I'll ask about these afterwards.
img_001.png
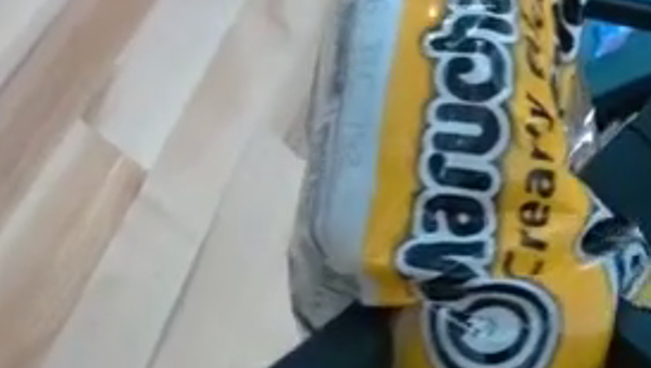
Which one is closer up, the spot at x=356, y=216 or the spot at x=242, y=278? The spot at x=356, y=216
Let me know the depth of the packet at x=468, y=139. 97 millimetres
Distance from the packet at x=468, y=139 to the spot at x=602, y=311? 27 millimetres
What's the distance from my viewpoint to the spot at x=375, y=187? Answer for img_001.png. 95 millimetres
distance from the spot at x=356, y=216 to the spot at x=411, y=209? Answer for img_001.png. 7 millimetres
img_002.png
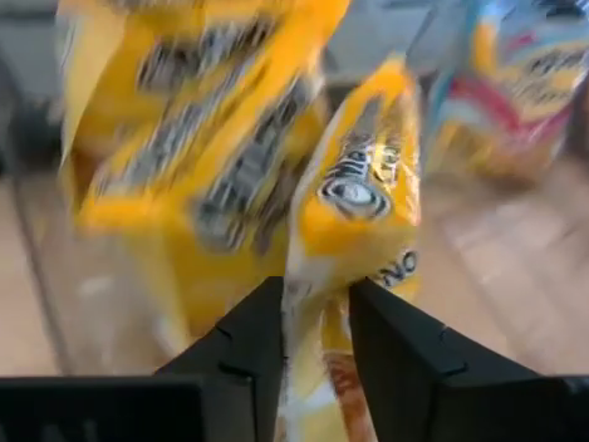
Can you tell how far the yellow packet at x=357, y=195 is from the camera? 94 millimetres
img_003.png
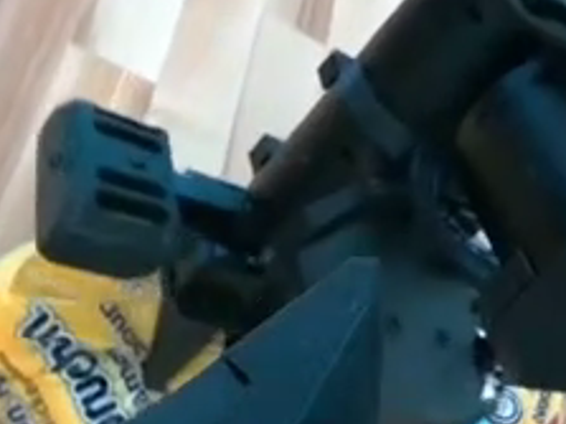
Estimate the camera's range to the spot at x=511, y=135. 195 millimetres
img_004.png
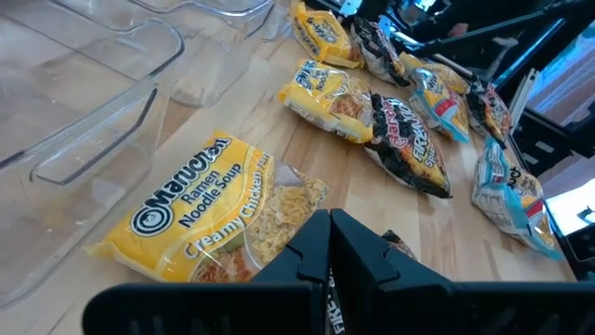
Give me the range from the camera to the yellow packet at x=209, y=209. 198 millimetres
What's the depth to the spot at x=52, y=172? 122 millimetres
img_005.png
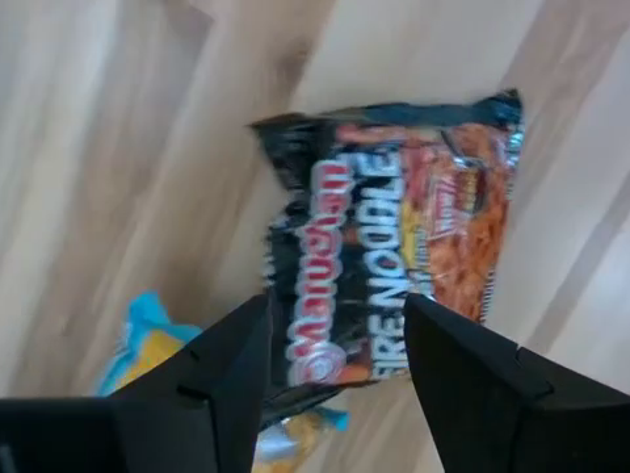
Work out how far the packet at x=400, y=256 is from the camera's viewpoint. 175 millimetres
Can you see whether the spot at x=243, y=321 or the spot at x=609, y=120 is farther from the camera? The spot at x=609, y=120
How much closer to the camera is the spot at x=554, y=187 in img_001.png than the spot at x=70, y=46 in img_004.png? 199 millimetres
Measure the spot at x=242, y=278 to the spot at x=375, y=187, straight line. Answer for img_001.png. 350 millimetres
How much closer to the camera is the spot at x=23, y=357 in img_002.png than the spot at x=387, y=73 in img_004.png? 375 millimetres
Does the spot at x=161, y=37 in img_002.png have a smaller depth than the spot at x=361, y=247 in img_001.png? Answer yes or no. No
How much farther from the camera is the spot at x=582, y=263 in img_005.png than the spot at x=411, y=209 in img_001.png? 150 millimetres
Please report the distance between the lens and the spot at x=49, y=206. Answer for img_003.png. 247 millimetres
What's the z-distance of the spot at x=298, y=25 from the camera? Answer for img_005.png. 185 millimetres
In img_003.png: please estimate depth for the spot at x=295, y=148 268 millimetres
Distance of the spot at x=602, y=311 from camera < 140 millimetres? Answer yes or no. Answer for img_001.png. Yes
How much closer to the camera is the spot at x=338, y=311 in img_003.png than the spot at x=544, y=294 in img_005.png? 157 millimetres
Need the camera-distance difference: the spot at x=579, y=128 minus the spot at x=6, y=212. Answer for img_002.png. 206 millimetres
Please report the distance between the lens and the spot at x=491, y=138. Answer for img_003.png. 199 millimetres
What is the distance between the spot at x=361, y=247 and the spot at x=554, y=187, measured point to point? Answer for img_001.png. 25 millimetres
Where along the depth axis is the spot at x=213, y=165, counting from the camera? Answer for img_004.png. 226 millimetres
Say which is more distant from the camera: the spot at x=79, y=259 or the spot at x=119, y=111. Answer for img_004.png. The spot at x=79, y=259
